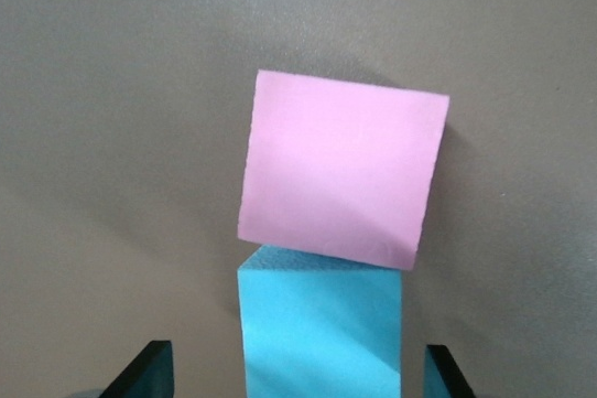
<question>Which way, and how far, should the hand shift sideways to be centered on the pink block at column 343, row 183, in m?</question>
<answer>right by 0.016 m</answer>
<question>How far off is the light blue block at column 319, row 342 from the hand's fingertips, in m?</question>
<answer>0.016 m</answer>
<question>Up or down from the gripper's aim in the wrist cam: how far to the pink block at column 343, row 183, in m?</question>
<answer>up by 0.071 m</answer>
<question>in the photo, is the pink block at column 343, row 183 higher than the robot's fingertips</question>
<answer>yes</answer>
